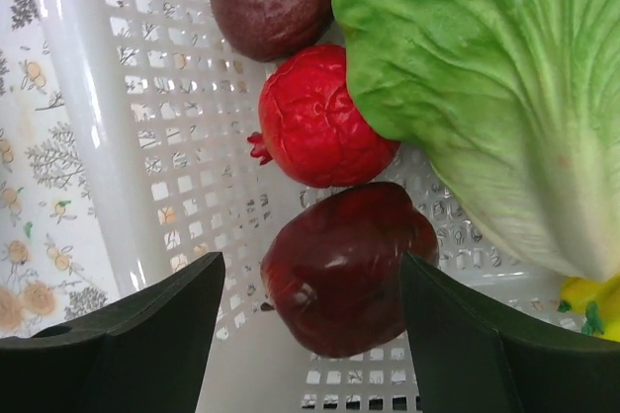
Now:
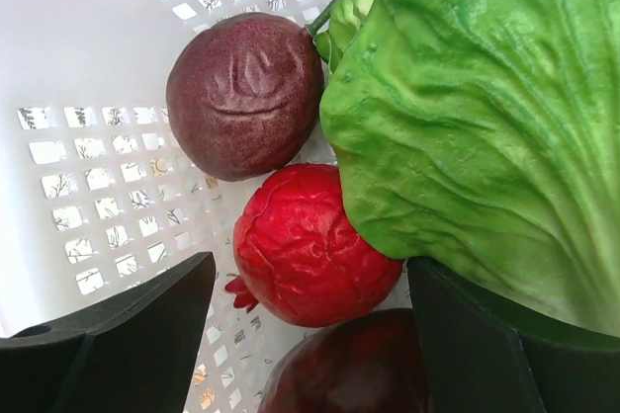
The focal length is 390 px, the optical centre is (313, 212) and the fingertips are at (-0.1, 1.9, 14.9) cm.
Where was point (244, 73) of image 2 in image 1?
out of view
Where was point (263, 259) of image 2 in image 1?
[276, 108]
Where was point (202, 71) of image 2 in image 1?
out of view
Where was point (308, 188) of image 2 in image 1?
[323, 59]
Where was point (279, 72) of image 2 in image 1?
out of view
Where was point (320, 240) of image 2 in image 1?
[323, 101]
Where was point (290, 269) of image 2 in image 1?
[294, 120]
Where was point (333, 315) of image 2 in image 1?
[321, 171]
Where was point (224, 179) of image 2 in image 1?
[252, 56]
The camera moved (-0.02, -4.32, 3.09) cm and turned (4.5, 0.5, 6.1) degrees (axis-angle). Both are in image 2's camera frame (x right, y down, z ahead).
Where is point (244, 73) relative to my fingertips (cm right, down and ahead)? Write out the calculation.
In image 1: out of view, so can't triangulate
Depth ≈ 13.1 cm
Right of the camera = (x - centre x) · depth / focal length = (244 - 313) · 13.1 / 390 = -2.3 cm
Down from the camera = (y - centre y) · depth / focal length = (73 - 212) · 13.1 / 390 = -4.7 cm
Offset = (right, down, depth) - fingertips = (-2.3, -4.7, 13.1) - (-0.1, 1.9, 14.9) = (-2.2, -6.6, -1.8) cm
Between the fingers? no
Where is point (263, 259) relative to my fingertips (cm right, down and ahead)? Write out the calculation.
In image 1: (276, 108)
Lens distortion: small
With the camera's turn undone = (276, 108) rotated by (-4.5, -0.5, -6.1) degrees = (264, 145)
Shift in y = 145 - 259 = -114 px
Pixels from centre = 145 - 212 = -67 px
Depth = (focal length · move down - pixels from centre · move ahead) / shift = (390 · (-4.32) - (-67) · 3.09) / (-114) = (-1684.8 - (-207.03)) / (-114) = -1477.77 / (-114) = 13.0 cm
Right of the camera = (x - centre x) · depth / focal length = (263 - 313) · 13.0 / 390 = -1.7 cm
Down from the camera = (y - centre y) · depth / focal length = (259 - 212) · 13.0 / 390 = 1.6 cm
Offset = (right, down, depth) - fingertips = (-1.7, 1.6, 13.0) - (-0.1, 1.9, 14.9) = (-1.6, -0.3, -1.9) cm
Between the fingers? maybe
